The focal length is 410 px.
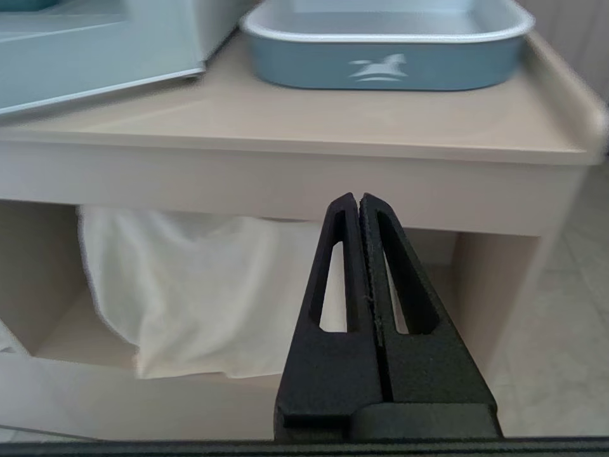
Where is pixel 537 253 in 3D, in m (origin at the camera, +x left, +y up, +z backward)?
(-0.261, -0.028, -0.453)

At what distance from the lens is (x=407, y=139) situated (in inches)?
15.16

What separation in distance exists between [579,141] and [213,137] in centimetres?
33.6

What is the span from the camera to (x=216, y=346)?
0.739 m

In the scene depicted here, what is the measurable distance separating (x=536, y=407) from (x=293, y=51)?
110.3 centimetres

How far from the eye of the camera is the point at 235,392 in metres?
0.774

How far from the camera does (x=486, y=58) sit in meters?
0.442

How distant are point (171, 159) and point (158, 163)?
0.054 feet

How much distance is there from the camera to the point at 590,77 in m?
0.930

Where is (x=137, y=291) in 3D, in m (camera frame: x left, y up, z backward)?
(0.294, -0.111, -0.755)

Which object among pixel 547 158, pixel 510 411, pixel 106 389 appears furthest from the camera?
pixel 510 411

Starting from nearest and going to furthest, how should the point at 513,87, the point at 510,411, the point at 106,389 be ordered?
the point at 513,87, the point at 106,389, the point at 510,411

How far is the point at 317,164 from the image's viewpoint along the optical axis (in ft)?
1.357

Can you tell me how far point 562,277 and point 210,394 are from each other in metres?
1.205

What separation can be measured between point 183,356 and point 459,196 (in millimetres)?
570

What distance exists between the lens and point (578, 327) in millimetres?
1235

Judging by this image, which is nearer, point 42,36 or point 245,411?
point 42,36

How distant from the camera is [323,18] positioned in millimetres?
696

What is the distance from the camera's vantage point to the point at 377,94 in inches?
18.49

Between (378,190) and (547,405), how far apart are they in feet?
3.308

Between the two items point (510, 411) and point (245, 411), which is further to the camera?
point (510, 411)

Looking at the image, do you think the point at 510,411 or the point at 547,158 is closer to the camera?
the point at 547,158

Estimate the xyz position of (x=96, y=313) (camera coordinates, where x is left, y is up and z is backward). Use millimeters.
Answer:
(431, -176, -888)
